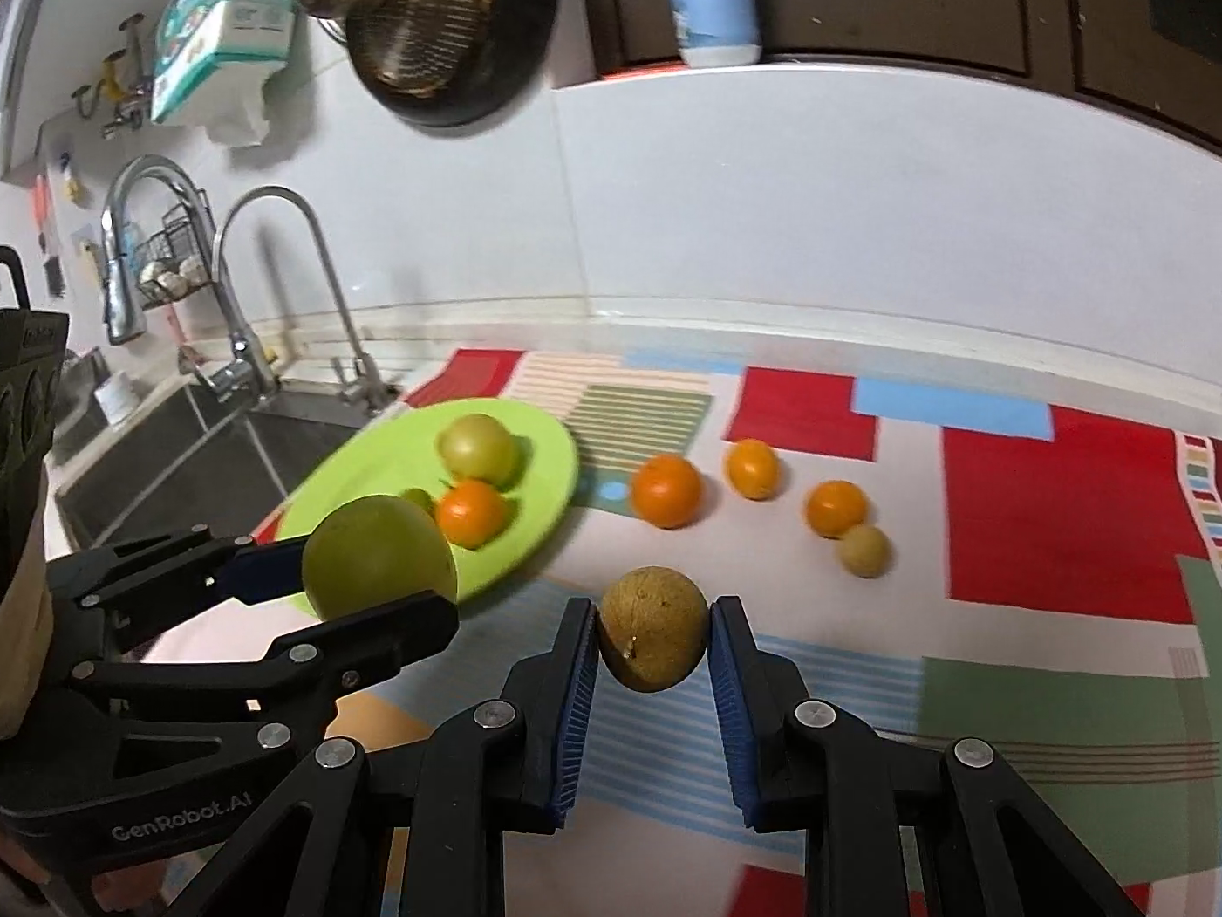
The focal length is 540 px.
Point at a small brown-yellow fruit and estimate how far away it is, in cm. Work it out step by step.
Pixel: (655, 628)
Opposite edges: (597, 633), (709, 625)
Size in pixels = √((709 - 597)² + (633 - 625)²) = 112 px
Physical size ≈ 2.4 cm
Depth = focal length × physical size / size in pixels = 540 × 2.4 / 112 = 11.6 cm
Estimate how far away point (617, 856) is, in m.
0.17
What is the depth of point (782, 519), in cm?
30.1
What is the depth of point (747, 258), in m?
0.39
